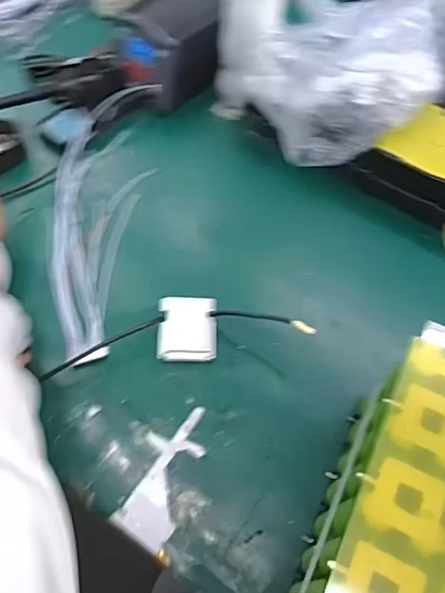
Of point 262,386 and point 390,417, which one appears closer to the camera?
point 390,417

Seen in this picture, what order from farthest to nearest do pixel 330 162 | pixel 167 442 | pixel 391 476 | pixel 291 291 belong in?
pixel 291 291
pixel 330 162
pixel 167 442
pixel 391 476

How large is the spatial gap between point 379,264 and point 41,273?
47.7 cm

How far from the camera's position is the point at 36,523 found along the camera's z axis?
1.012 ft

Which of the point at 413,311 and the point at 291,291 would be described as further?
the point at 291,291

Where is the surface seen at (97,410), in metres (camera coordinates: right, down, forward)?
(-0.135, 0.124, 0.528)

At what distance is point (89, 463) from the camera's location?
498mm

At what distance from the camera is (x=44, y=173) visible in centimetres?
69.8

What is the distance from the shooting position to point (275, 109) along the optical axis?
61.9 cm

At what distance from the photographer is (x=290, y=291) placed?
2.798 ft

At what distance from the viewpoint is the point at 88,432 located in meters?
0.514

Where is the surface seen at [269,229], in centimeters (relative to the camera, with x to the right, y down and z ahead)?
(7.6, -10.9, 84.2)

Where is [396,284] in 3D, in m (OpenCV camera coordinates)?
(0.250, -0.015, 0.745)

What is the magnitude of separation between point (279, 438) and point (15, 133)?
0.569 meters

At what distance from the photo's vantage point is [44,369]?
1.795ft

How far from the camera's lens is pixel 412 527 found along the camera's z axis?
14.41 inches

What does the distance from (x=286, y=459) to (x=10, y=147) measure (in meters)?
0.576

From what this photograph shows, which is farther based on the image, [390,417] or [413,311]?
[413,311]

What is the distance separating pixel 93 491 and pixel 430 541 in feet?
1.002

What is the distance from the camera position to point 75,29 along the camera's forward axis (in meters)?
0.836

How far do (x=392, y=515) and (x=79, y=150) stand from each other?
0.588m

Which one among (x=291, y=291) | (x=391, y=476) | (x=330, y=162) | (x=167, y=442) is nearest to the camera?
(x=391, y=476)

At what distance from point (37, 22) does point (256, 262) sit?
0.535 metres
